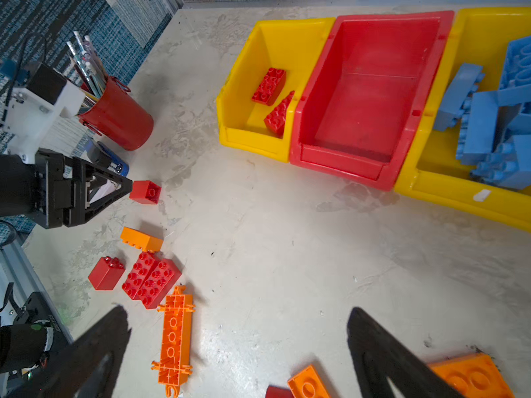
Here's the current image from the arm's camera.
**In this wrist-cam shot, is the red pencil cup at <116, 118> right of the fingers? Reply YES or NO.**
NO

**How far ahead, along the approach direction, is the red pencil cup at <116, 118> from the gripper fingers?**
37.5 cm

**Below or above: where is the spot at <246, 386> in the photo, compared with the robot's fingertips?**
below

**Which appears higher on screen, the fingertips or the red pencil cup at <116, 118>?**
the red pencil cup at <116, 118>

